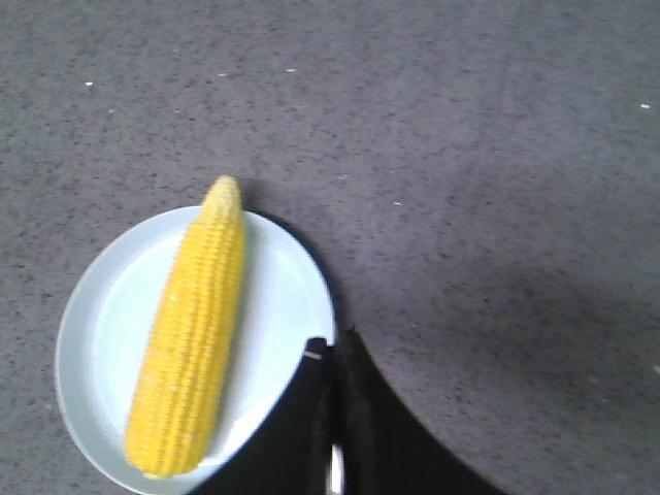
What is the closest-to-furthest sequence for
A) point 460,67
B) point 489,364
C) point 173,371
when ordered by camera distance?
point 173,371, point 489,364, point 460,67

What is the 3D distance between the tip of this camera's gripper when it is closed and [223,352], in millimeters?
209

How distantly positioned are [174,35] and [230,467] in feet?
1.315

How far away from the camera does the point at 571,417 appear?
1.002ft

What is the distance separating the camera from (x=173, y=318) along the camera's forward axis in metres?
0.302

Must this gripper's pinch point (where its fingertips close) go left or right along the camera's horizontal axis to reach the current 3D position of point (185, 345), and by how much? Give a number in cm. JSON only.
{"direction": "left", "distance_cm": 8.6}

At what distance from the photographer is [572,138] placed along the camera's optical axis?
344mm

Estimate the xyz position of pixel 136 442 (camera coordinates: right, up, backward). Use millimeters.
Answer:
(-109, -119, -294)

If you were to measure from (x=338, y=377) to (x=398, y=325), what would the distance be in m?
0.244

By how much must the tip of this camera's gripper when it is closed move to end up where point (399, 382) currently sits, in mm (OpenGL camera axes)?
(43, -61, -206)

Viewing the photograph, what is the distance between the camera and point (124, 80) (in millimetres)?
401

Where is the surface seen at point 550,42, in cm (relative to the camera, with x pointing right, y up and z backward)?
(15.8, 13.6, -36.3)

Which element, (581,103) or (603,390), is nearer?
(603,390)

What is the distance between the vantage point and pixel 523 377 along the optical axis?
314 mm

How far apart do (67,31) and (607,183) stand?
1.395 feet

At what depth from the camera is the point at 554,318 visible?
1.048ft

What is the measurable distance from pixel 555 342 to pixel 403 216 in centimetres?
12.3

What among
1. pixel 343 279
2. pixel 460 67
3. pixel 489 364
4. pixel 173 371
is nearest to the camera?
pixel 173 371

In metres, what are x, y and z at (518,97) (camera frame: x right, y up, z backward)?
(0.133, 0.096, -0.356)

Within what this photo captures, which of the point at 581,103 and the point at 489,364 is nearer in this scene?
the point at 489,364

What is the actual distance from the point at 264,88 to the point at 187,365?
0.684 feet

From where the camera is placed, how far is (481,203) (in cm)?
34.2

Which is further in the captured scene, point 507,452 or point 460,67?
point 460,67

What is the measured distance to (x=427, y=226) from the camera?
34.3 cm

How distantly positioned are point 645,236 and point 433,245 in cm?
13.1

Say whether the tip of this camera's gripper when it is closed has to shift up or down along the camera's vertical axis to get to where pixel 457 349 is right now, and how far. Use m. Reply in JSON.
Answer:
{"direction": "down", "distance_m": 0.040}

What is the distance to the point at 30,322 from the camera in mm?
365
